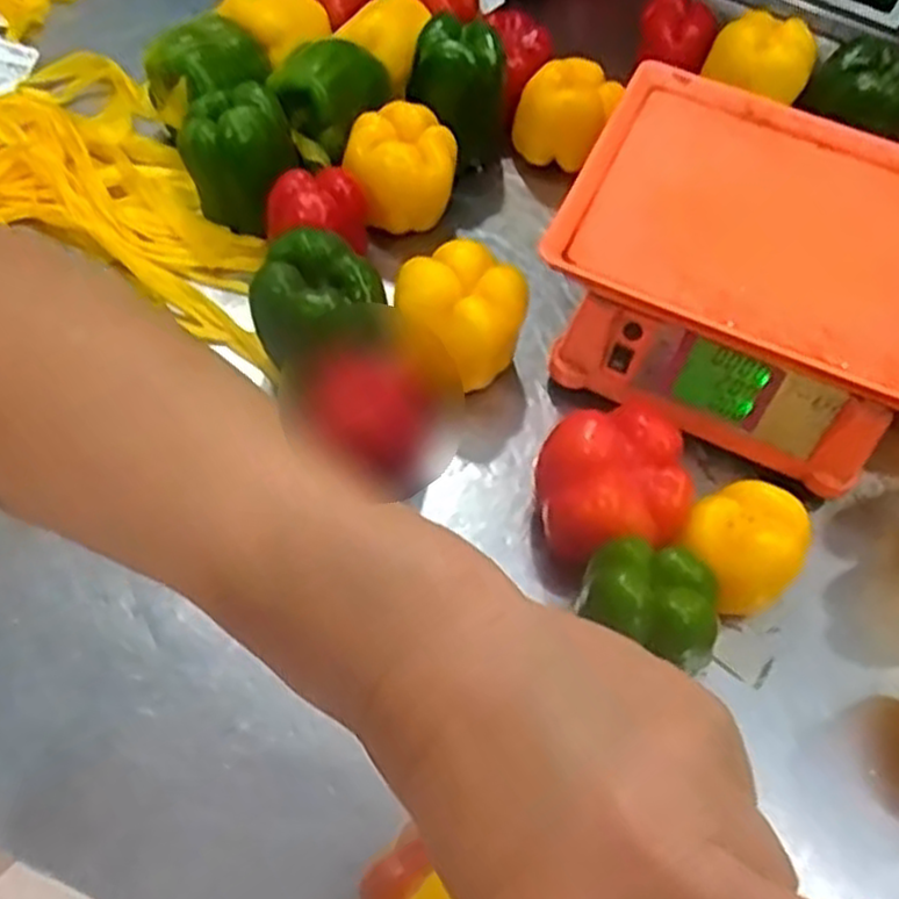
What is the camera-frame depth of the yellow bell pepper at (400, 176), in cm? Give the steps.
Edge pixels: (400, 100), (400, 235)
Real span parallel to the image plane ≈ 11.2 cm
Apparent span = 235 − 100 = 135 px
Focal length ≈ 860 px
Distance = focal length × real span / apparent span = 860 × 11.2 / 135 = 71.3 cm
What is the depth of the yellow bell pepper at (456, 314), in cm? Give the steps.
Edge pixels: (412, 257), (505, 370)
Real span parallel to the image plane ≈ 10.8 cm
Apparent span = √((505 − 412)² + (370 − 257)²) = 146 px
Distance = focal length × real span / apparent span = 860 × 10.8 / 146 = 63.6 cm
